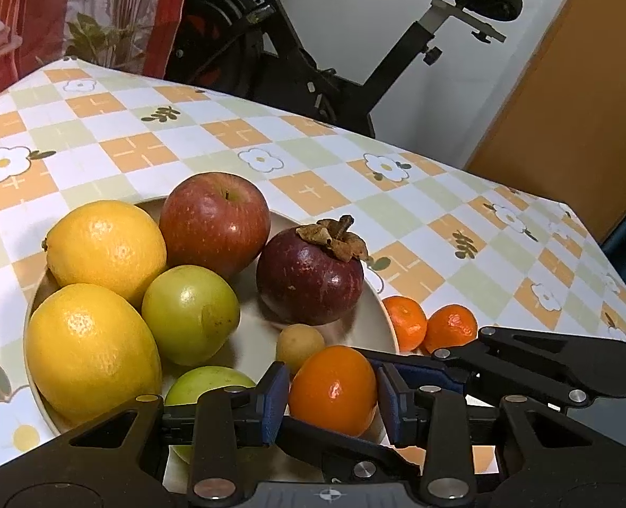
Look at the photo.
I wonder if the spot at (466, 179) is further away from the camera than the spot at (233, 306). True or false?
true
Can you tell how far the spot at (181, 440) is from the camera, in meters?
0.09
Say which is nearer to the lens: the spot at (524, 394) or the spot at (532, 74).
spot at (524, 394)
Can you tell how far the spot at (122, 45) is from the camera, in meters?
0.82
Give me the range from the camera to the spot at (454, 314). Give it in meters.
0.24
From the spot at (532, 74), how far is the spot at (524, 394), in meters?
0.63
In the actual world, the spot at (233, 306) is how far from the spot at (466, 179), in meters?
0.44
